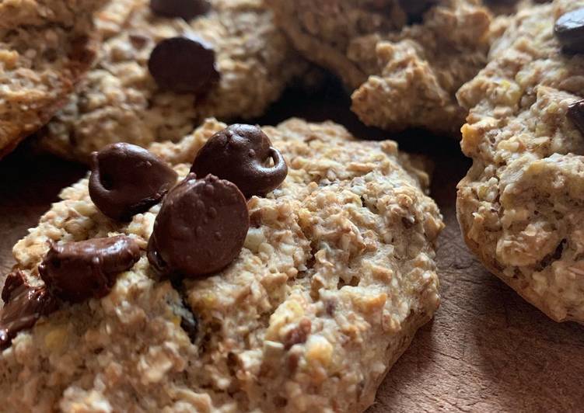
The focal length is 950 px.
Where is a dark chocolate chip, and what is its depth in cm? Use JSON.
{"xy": [199, 227], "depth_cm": 8.7}
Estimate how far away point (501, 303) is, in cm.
10.3
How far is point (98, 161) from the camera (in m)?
0.096
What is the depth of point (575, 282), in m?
0.093
